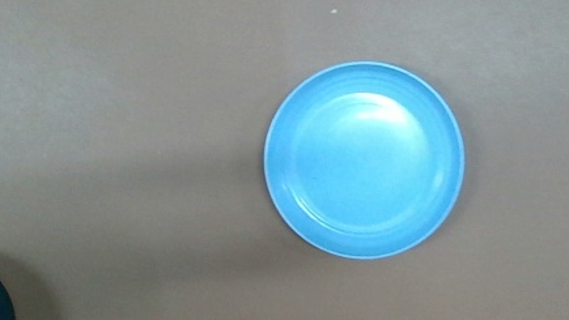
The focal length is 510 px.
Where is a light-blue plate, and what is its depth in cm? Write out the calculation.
Position in the image: (364, 154)
Opposite edges: (264, 160), (463, 160)
Apparent size = 463 - 264 = 199 px
Actual size: about 19.9 cm
Distance = focal length * actual size / apparent size = 510 * 19.9 / 199 = 51.0 cm
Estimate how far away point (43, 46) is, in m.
0.52
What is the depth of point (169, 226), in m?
0.54
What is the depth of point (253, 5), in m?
0.50
